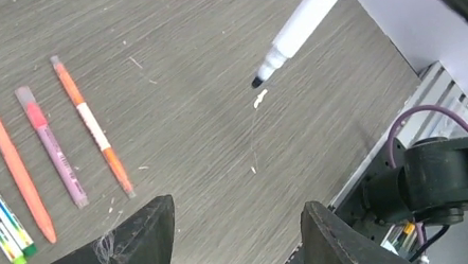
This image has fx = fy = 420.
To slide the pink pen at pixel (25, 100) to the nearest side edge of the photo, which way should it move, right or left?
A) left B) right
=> A
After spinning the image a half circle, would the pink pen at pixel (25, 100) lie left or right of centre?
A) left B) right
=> B
